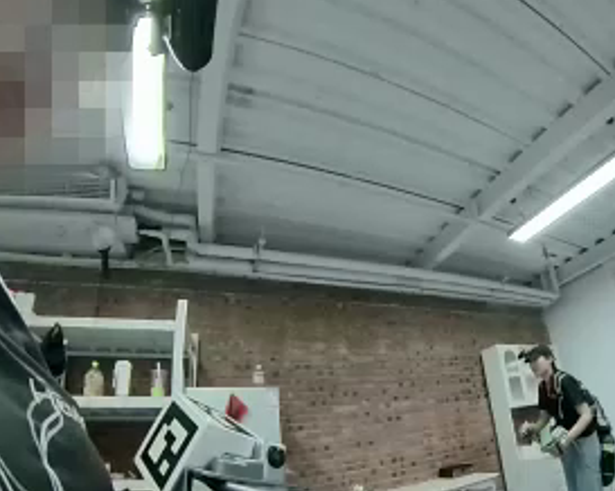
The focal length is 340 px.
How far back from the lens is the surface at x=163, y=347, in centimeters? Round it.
Approximately 232 cm.
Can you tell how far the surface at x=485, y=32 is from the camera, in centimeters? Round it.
Roughly 149 cm from the viewpoint.
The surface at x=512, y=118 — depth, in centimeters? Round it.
I'd estimate 188 cm.
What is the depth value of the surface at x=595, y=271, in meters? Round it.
That's 2.93 m.
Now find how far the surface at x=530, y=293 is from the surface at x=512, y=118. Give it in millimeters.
It's about 2232 mm.
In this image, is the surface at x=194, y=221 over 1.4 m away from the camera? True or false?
True.
